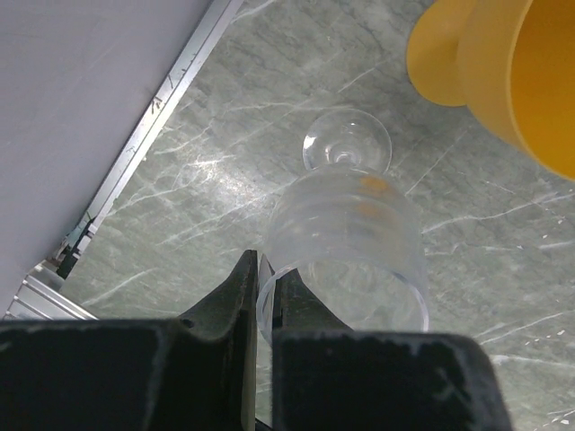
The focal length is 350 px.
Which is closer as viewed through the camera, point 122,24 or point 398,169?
point 122,24

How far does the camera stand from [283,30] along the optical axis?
0.827 feet

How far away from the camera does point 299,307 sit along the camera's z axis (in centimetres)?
8.9

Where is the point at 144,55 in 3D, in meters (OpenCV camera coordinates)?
(-0.096, -0.110, 0.236)

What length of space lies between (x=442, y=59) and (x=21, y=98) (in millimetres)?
254

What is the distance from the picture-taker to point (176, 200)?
320 mm

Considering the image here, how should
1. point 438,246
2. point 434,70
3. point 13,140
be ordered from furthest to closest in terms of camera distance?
point 438,246 → point 434,70 → point 13,140

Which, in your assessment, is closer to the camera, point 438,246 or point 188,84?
point 188,84

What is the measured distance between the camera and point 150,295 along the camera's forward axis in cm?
37.0

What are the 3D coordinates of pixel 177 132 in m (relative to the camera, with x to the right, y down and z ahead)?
(-0.091, -0.071, 0.293)

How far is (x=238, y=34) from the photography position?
0.257m

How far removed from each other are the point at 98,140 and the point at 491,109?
26.3cm

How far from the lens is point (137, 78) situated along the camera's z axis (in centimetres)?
25.2

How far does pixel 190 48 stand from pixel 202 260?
0.619 feet

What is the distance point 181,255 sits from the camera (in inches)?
13.55

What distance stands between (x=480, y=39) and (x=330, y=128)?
15.7cm

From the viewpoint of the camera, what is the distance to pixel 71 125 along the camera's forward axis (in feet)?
0.721

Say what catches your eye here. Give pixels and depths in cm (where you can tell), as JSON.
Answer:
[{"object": "clear ribbed wine glass", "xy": [346, 243]}, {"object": "yellow goblet", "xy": [503, 73], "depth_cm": 10.4}]
